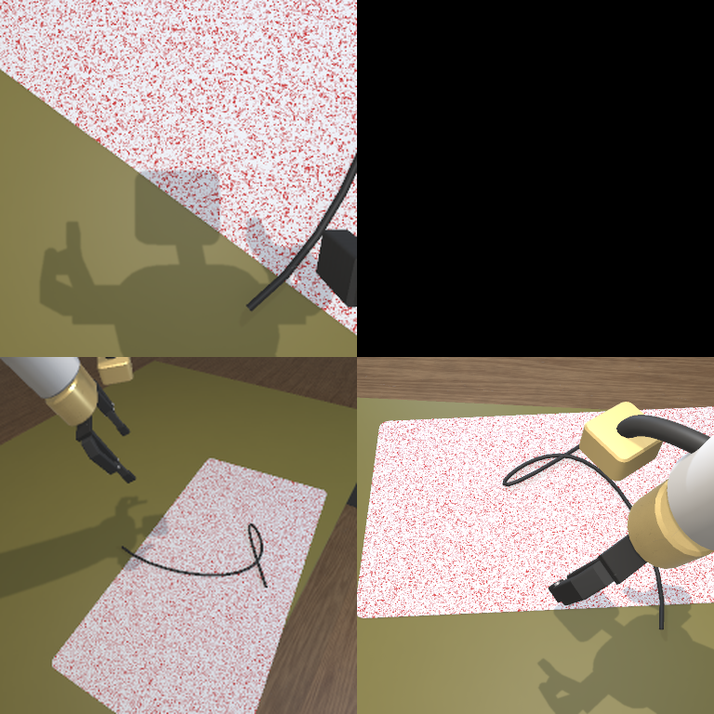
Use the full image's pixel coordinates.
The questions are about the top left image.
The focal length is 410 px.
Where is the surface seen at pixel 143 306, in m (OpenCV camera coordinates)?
(-0.027, 0.096, 0.302)

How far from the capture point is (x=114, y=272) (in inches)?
11.96

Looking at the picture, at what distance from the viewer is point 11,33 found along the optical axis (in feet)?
1.057

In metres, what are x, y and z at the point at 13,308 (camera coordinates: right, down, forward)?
(-0.128, 0.102, 0.299)

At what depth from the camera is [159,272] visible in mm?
305

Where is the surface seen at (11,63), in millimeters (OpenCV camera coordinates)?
(-136, -94, 319)

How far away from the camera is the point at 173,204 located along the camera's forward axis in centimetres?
31.1

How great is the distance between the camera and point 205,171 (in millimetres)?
313

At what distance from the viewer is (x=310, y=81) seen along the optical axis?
323 millimetres

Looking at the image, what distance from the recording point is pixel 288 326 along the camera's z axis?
30.3cm

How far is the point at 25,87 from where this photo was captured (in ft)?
1.041

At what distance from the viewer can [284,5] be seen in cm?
32.9
